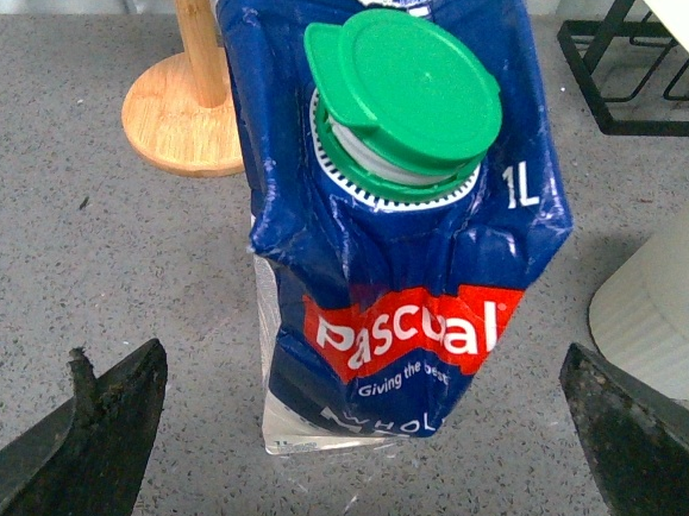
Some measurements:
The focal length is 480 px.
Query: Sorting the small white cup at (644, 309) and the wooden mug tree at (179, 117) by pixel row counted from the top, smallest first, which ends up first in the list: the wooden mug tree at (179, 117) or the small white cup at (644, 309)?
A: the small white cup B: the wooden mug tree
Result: B: the wooden mug tree
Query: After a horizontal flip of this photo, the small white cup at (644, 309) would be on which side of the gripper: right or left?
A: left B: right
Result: A: left
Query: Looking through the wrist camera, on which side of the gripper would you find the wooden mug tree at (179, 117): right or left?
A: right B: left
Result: B: left
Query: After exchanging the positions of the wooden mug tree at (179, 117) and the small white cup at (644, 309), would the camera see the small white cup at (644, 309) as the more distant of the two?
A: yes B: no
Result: A: yes
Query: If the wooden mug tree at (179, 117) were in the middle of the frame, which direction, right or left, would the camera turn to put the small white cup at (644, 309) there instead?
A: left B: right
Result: B: right
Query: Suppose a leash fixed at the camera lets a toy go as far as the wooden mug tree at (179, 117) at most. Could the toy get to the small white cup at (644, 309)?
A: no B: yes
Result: B: yes
